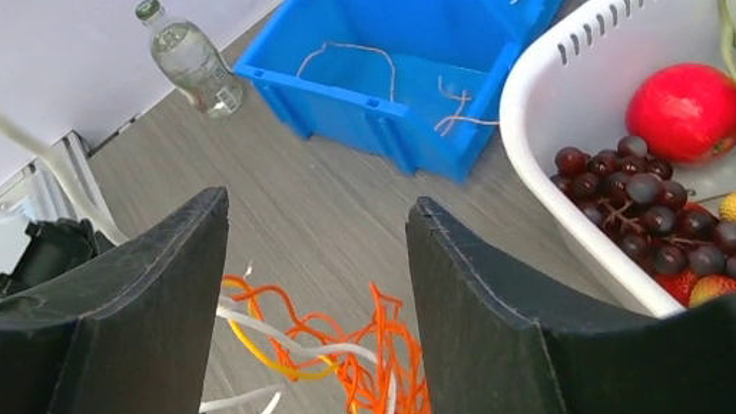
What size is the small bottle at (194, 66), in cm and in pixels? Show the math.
Physical size ~ 17.0 cm
Endpoints: (141, 2), (232, 112)
Size in the image = sqrt((232 - 141)**2 + (112 - 2)**2) = 143 px
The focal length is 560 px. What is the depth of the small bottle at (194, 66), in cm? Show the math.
Depth = focal length * physical size / size in the image = 560 * 17.0 / 143 = 66.6 cm
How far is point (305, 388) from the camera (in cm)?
46.4
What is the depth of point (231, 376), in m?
0.496
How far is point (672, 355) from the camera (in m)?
0.041
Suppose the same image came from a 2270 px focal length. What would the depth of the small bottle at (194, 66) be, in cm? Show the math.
Depth = focal length * physical size / size in the image = 2270 * 17.0 / 143 = 269.9 cm
